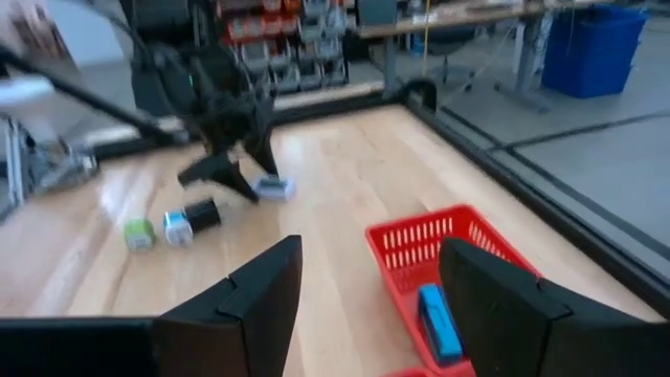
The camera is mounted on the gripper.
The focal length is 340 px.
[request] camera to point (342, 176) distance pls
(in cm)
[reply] 52.2 cm
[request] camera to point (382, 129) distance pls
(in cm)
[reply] 65.0 cm
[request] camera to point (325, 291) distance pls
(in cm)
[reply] 34.1 cm
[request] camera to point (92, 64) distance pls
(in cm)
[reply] 456.2 cm
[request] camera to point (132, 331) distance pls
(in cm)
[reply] 3.5 cm
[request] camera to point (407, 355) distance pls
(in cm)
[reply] 27.6 cm
